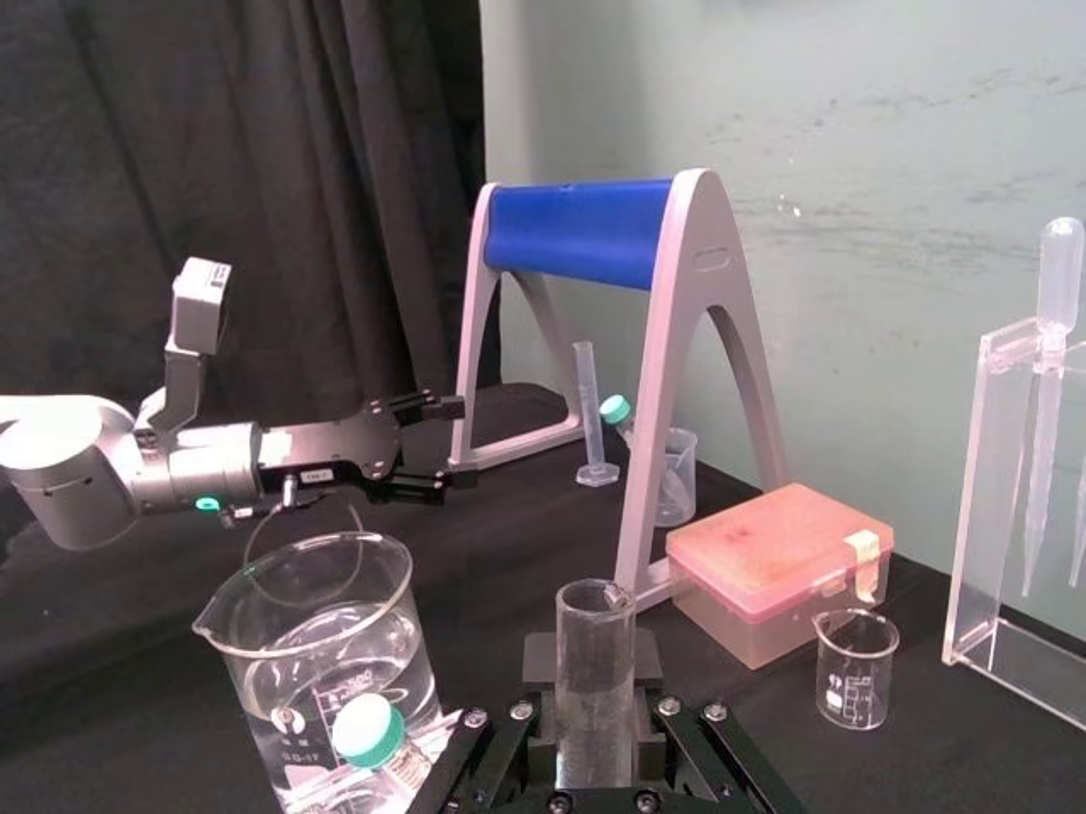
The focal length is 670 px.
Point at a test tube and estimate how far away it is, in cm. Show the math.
Position in the image: (594, 687)
Opposite edges: (557, 683), (632, 685)
Apparent size = sqrt((632 - 557)^2 + (685 - 683)^2) = 75 px
Physical size ≈ 1.6 cm
Depth = focal length * physical size / apparent size = 670 * 1.6 / 75 = 14.3 cm
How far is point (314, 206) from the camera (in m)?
1.12
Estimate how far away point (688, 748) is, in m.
0.14
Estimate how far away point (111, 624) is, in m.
0.51
